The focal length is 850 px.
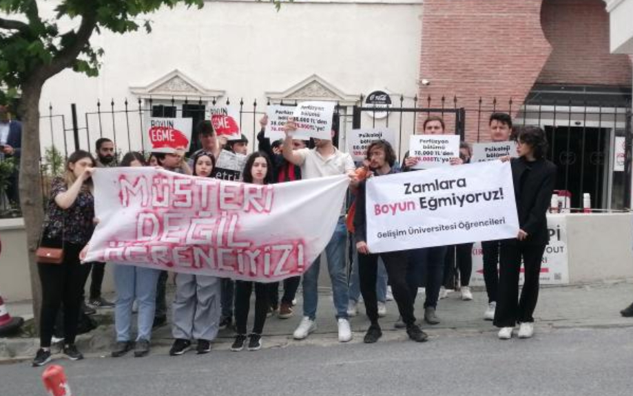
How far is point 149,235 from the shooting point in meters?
7.65

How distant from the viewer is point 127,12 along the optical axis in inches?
319

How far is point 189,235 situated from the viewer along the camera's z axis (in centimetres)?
757

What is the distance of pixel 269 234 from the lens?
754cm

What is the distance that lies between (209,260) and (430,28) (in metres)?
12.0

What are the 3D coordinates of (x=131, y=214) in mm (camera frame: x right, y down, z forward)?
(-1659, 148, 7653)

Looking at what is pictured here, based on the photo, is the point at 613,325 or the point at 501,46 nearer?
the point at 613,325

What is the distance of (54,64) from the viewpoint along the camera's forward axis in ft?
27.4

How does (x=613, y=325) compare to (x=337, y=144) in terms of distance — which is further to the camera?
(x=337, y=144)

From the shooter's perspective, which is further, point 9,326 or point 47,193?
point 47,193

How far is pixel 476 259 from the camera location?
9601mm

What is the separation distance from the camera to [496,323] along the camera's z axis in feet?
24.2

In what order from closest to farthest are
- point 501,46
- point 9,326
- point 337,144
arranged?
1. point 9,326
2. point 337,144
3. point 501,46

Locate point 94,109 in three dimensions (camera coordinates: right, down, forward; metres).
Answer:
(-5.20, -2.07, 19.94)

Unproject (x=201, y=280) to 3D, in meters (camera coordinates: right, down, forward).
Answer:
(-1.03, 0.74, 7.62)

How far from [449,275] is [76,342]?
12.9ft

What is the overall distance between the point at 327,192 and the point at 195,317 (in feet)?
5.36

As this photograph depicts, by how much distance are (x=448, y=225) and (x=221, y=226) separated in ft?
6.65

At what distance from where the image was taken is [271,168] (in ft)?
26.6

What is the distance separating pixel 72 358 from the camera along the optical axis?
7630 mm

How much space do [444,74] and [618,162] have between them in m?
7.37

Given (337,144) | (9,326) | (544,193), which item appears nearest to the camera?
(544,193)

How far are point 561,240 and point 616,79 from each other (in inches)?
401
